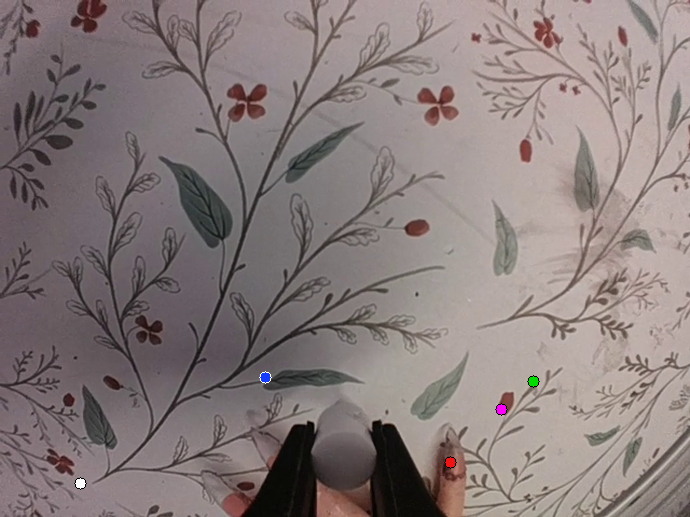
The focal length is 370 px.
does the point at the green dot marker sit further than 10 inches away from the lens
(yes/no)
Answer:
No
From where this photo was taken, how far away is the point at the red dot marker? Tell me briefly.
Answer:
Its depth is about 5.1 inches.
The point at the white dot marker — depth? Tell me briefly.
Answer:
The point at the white dot marker sits about 5.2 inches away.
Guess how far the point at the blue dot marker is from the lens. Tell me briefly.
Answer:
About 4.9 inches from the camera.
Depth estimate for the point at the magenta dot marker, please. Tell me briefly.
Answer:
It's 5.3 inches away.
